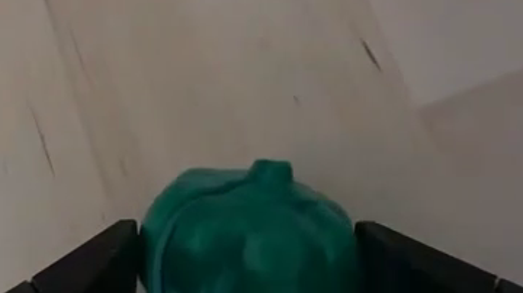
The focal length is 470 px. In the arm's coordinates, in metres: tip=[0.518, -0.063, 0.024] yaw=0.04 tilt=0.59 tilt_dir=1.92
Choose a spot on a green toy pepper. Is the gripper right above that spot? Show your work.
Green toy pepper: at (247, 279)
Spot straight below the gripper: (247, 245)
Error right in the picture ≈ 0.002 m
Error up in the picture ≈ -0.007 m
Picture right, in the arm's axes = (cos(yaw), sin(yaw)) = (cos(0.04), sin(0.04)) = (0.999, 0.040)
Picture up, in the arm's axes = (-sin(yaw), cos(yaw)) = (-0.040, 0.999)
Move = error right × picture right + error up × picture up = 0.002 × (0.999, 0.040) + (-0.007) × (-0.040, 0.999) = (0.002, -0.007) m
Goal = tip + move = (0.518, -0.063) + (0.002, -0.007) = (0.520, -0.070) m
Distance to move = √(0.002² + (-0.007)²) = 0.007 m
Lined up (within 0.02 m)? 0.007 < 0.02, so yes
